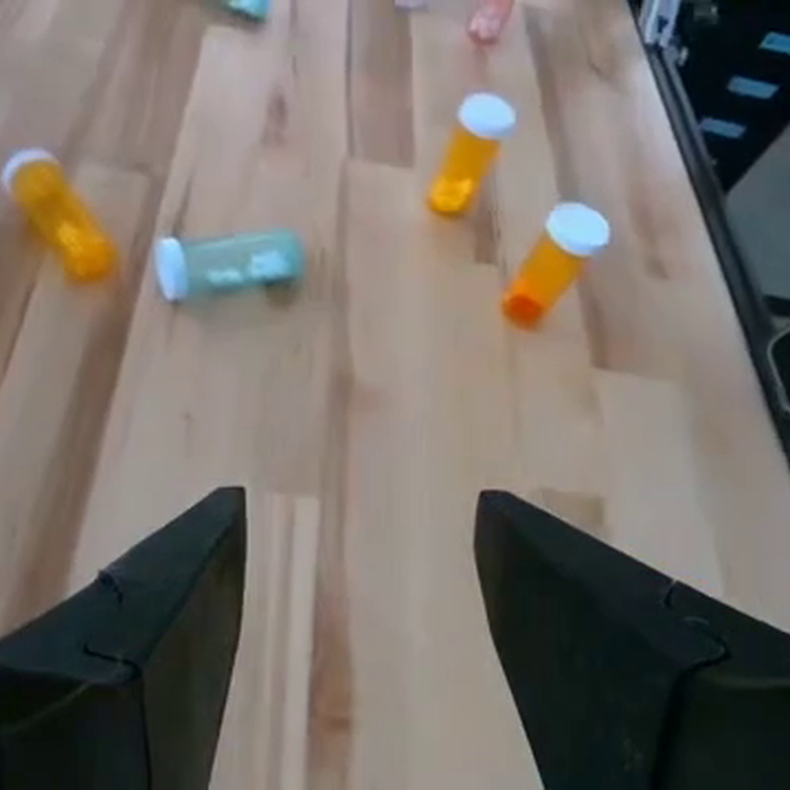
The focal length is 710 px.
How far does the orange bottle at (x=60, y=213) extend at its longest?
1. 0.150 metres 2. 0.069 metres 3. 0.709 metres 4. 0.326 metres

2

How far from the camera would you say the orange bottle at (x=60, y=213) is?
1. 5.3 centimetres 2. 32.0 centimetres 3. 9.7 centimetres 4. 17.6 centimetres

2

